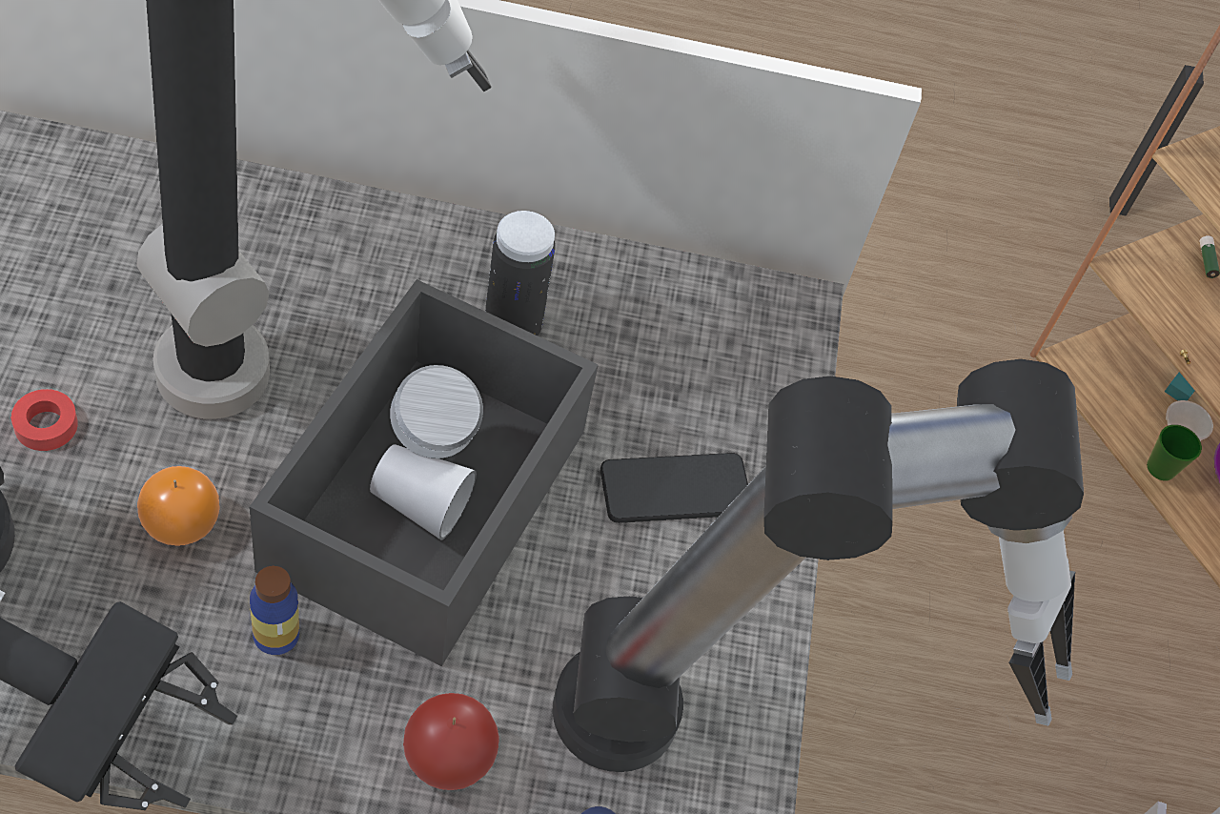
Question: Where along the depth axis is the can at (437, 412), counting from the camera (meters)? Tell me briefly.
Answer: 1.58 m from the camera.

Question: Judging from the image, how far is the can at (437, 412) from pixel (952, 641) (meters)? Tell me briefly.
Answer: I'd say 1.18 m.

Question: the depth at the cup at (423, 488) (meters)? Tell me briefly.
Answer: It's roughly 1.57 m from the lens.

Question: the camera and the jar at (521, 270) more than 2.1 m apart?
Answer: no

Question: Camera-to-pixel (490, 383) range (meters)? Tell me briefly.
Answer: It's 1.70 m away.

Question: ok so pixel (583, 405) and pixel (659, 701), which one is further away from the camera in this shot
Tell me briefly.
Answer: Pixel (583, 405) is further away.

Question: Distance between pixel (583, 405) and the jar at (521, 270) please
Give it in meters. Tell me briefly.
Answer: Around 0.15 m, point to point.

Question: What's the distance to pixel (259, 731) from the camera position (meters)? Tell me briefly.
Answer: That's 1.49 m.

